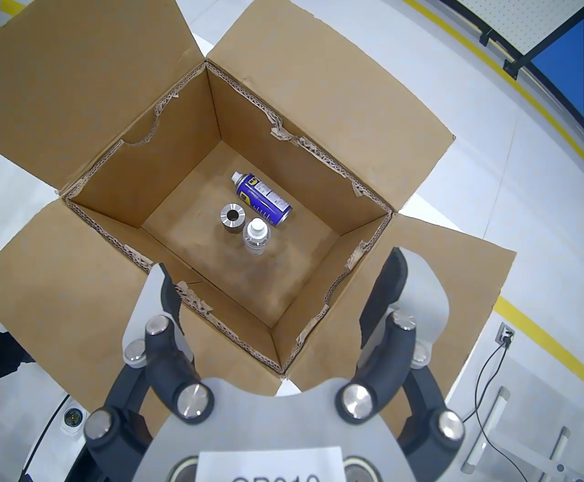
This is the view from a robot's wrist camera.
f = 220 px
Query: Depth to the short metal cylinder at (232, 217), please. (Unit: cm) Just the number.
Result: 36.1
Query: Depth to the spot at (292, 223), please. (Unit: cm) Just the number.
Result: 40.8
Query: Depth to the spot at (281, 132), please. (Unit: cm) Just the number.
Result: 27.8
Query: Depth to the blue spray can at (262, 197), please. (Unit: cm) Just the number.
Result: 36.1
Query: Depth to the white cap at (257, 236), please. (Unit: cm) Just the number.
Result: 28.2
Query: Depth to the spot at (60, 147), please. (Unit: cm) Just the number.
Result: 20.3
